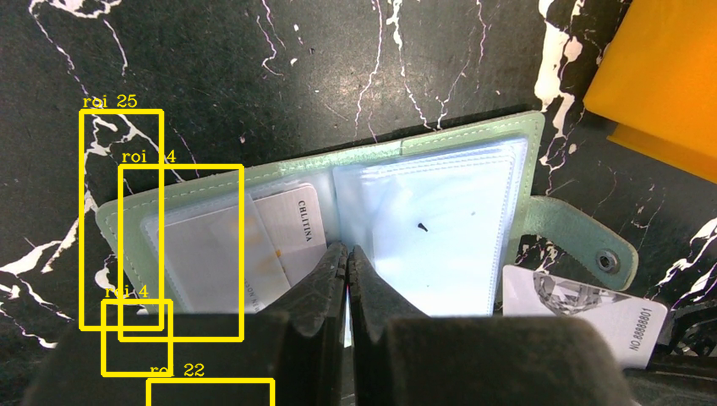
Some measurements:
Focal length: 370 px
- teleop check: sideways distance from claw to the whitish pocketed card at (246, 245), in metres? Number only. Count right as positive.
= -0.036
